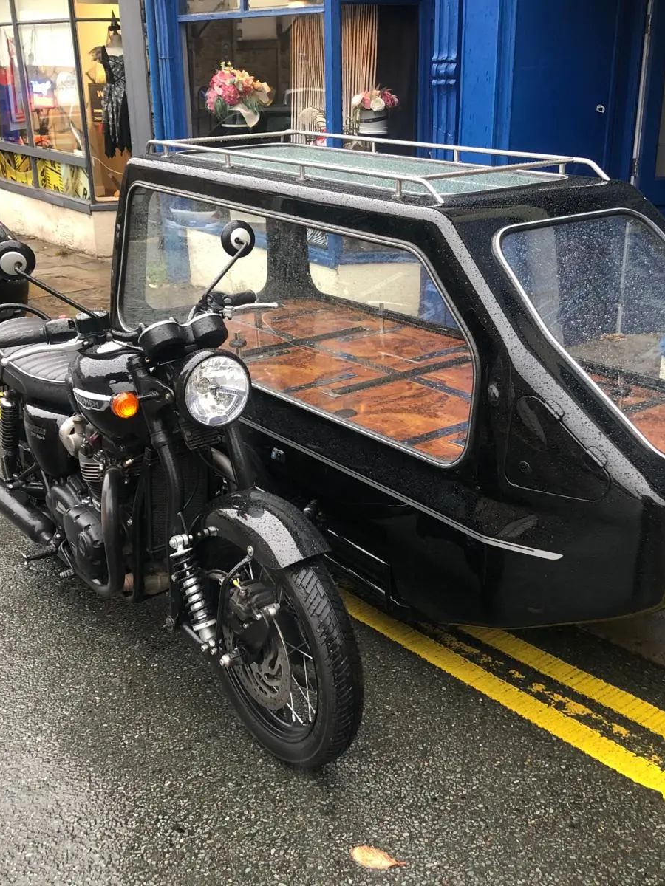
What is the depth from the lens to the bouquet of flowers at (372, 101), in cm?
787.5
